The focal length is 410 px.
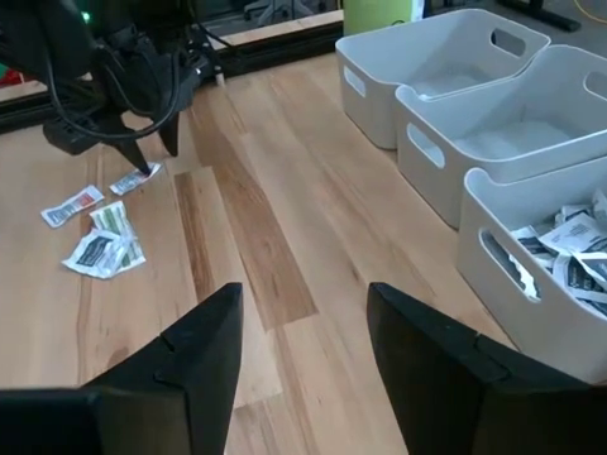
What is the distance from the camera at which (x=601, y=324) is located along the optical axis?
0.680ft

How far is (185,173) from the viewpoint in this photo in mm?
456

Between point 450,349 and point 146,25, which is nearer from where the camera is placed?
point 450,349

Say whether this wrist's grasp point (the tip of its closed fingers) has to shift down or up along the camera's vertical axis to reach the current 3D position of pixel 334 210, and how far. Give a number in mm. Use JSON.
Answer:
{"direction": "up", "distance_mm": 35}

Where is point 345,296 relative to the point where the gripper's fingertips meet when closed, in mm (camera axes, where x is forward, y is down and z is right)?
(214, 35, 30)

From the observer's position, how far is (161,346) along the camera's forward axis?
0.07 m

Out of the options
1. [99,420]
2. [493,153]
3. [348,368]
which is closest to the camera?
[99,420]

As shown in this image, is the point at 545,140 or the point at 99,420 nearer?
the point at 99,420

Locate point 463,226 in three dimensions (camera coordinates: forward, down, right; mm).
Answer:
(302, 0, 113)

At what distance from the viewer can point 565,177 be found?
32.8 cm

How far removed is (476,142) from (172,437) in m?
0.46

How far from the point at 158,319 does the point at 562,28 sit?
323.9 centimetres

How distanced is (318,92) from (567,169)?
33.7 cm

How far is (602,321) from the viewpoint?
205 mm

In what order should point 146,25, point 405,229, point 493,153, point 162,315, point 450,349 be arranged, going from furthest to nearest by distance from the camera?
point 146,25 > point 493,153 > point 405,229 > point 162,315 > point 450,349

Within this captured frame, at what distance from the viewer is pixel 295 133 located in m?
0.50

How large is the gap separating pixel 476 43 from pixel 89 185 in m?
0.50

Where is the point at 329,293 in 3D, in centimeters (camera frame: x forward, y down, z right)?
(32.5, 5.2, 2.0)

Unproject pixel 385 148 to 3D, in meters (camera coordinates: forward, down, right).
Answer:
(0.455, -0.086, 0.088)

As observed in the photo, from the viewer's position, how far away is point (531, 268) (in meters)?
0.24

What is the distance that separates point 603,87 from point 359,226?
260 mm

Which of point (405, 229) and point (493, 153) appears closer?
point (405, 229)

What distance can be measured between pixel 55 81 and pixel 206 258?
0.604 ft

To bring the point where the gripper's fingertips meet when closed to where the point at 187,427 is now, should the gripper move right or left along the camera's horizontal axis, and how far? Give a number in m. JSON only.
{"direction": "left", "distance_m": 0.019}

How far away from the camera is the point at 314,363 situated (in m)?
0.28

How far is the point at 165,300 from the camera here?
33.1 centimetres

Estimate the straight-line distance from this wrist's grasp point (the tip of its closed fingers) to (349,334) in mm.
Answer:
200
